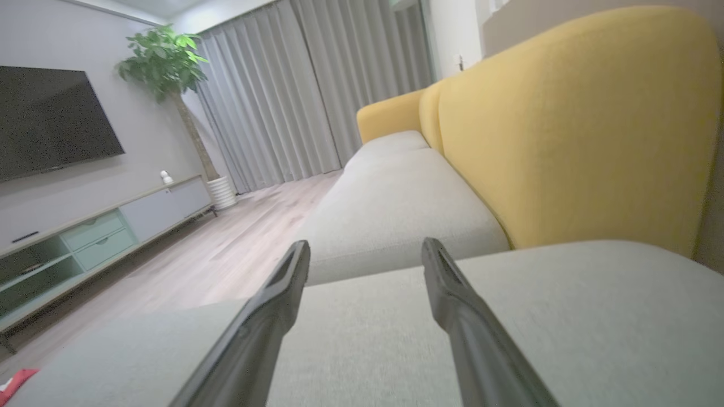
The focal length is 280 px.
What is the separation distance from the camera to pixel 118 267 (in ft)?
7.551

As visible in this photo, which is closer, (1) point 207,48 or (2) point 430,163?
(2) point 430,163

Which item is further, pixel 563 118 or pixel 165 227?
pixel 165 227

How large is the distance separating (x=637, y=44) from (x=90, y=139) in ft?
10.471

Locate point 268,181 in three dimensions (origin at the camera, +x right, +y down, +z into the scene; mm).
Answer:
(-1364, -656, 4083)

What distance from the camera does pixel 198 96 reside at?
11.948 ft

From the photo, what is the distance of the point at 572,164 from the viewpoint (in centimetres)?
45.6

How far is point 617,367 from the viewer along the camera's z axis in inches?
8.89

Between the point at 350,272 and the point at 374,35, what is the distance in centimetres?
352.0

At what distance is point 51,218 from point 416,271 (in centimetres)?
276.7

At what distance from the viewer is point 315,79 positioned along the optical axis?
3493 millimetres

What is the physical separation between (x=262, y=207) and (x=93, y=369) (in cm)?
263.3

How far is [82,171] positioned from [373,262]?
280.8 cm

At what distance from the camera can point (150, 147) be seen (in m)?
2.840

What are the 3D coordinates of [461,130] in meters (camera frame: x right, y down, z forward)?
(0.352, -0.337, 0.986)

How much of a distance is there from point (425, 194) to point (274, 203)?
2.485 meters

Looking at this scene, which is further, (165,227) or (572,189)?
(165,227)

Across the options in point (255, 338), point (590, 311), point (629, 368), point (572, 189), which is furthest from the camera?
point (572, 189)

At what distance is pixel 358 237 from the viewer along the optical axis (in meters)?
0.684

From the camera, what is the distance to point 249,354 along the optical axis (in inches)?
2.65

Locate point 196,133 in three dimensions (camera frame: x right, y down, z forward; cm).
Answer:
(-195.2, -109.6, 325.8)

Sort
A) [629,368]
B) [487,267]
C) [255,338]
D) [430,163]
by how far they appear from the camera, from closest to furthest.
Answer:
1. [255,338]
2. [629,368]
3. [487,267]
4. [430,163]

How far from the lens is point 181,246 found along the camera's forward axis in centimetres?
239.1
